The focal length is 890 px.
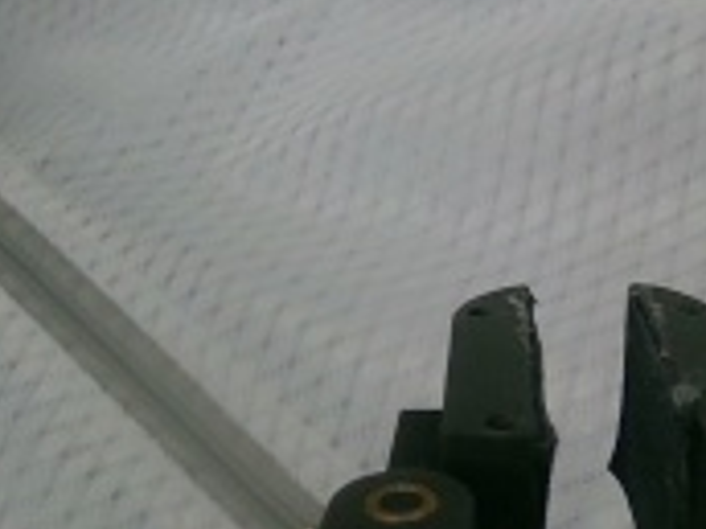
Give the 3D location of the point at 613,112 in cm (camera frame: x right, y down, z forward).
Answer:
(5.6, -3.3, 18.7)

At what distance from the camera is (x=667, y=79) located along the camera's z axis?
0.611 ft

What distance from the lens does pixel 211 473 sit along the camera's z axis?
0.18 m

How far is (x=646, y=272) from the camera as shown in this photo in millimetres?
166

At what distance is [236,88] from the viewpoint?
9.21 inches

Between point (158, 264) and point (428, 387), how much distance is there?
0.08 meters

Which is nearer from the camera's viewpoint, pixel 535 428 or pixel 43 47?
pixel 535 428

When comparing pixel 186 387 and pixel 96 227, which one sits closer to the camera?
pixel 186 387

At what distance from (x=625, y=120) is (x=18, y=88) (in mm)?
167

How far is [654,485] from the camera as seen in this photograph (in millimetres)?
80

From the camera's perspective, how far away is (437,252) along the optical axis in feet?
0.61

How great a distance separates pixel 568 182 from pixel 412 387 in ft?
0.18

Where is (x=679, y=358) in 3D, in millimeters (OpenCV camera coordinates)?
(31, 9, 80)

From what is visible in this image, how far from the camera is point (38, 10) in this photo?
0.918ft

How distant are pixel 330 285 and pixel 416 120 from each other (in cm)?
4.4

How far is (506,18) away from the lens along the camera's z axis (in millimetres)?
212

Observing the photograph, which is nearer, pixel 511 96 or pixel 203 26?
pixel 511 96

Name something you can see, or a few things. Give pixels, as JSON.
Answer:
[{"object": "mesh bag", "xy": [482, 71]}]
